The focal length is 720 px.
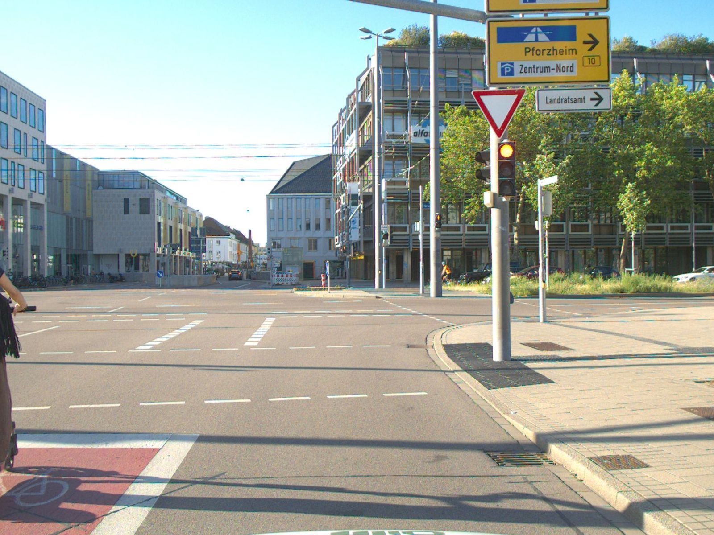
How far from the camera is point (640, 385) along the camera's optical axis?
8.60 m

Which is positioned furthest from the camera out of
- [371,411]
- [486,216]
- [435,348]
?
[486,216]

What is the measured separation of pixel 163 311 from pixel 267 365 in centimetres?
1294

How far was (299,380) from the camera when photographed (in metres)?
9.38

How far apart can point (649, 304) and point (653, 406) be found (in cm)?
1917

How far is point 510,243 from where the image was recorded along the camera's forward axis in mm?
67306

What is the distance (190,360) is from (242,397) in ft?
10.3

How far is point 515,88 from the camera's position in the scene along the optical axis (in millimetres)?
11211

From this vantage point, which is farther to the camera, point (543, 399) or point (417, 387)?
point (417, 387)

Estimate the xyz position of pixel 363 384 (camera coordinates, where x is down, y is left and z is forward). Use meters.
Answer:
(1.40, -0.07, 9.09)

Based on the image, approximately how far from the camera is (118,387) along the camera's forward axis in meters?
8.75

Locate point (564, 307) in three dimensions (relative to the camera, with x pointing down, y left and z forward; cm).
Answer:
(129, -700, 2438)

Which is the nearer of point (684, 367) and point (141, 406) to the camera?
point (141, 406)

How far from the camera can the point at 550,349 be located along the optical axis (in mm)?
12525

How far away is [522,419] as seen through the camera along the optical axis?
7133mm

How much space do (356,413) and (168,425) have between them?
74.6 inches

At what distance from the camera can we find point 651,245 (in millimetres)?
73724

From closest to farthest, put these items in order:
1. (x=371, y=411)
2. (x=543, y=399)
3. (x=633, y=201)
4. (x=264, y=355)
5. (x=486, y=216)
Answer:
1. (x=371, y=411)
2. (x=543, y=399)
3. (x=264, y=355)
4. (x=633, y=201)
5. (x=486, y=216)

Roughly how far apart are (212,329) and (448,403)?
9896 mm

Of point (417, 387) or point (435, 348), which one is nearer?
point (417, 387)

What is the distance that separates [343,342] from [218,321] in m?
6.30

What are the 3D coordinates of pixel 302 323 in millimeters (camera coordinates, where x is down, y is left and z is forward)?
(1359, 1402, 18384)

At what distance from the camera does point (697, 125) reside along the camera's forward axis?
184ft
